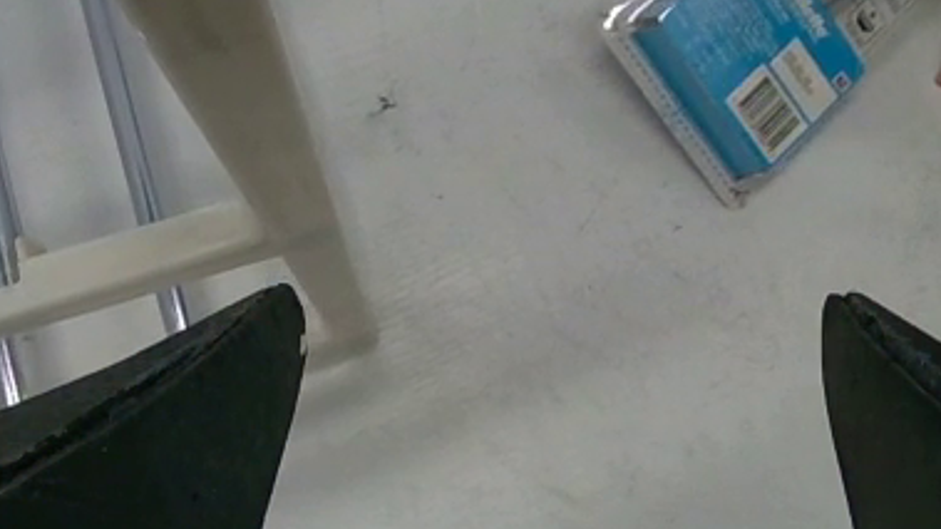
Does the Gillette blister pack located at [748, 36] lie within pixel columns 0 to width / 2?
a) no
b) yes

a) no

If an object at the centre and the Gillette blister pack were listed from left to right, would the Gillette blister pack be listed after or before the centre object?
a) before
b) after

b) after

